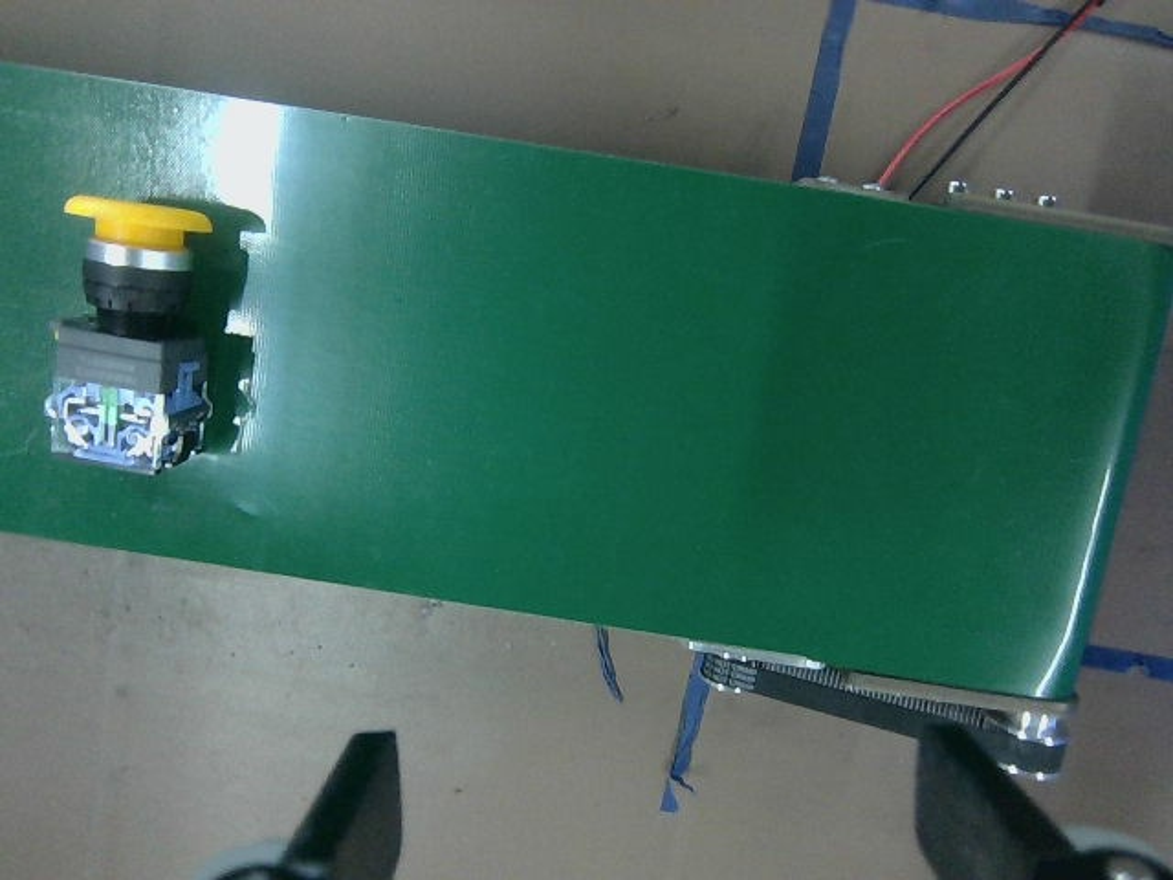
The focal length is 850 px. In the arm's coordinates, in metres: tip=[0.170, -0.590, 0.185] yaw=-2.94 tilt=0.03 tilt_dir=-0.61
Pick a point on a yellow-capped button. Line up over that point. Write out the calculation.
Yellow-capped button: pixel (136, 224)
Where the gripper would land: (636, 582)
Gap right in the image ≈ -0.147 m
Gap up in the image ≈ 0.117 m
Image right, in the arm's axes = (cos(yaw), sin(yaw)) = (cos(-2.94), sin(-2.94)) = (-0.980, -0.200)
Image up, in the arm's axes = (-sin(yaw), cos(yaw)) = (0.200, -0.980)
Move = gap right × image right + gap up × image up = -0.147 × (-0.980, -0.200) + 0.117 × (0.200, -0.980) = (0.167, -0.085) m
Goal = tip + move = (0.170, -0.590) + (0.167, -0.085) = (0.337, -0.675) m
Distance to move = √(0.167² + (-0.085)²) = 0.187 m
Already lined up (within 0.02 m)? 0.187 ≥ 0.02, so no
